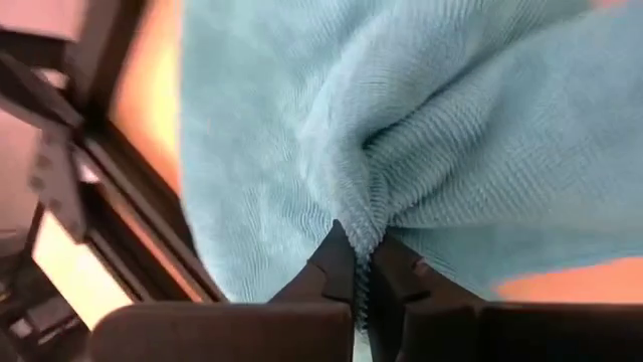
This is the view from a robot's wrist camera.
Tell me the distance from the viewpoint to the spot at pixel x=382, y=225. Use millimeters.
Around 98 millimeters.
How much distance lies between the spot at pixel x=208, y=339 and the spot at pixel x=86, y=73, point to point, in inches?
Around 7.8 inches.
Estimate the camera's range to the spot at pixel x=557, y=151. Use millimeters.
Around 98 millimeters.
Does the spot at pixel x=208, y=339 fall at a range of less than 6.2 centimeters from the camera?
Yes.
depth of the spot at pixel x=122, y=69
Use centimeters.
Around 18.4 centimeters.
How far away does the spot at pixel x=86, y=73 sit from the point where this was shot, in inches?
Around 6.9 inches.
